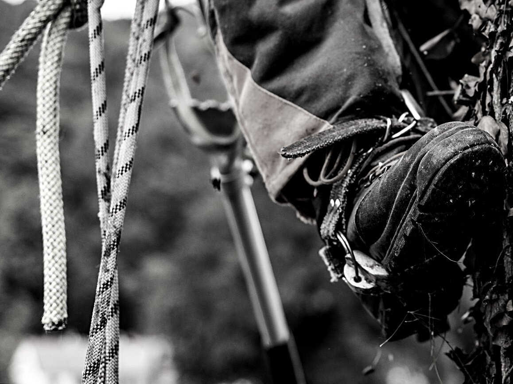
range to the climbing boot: 4 feet
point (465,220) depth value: 4 feet
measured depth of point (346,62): 4 feet
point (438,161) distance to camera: 4 feet
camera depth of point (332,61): 4 feet
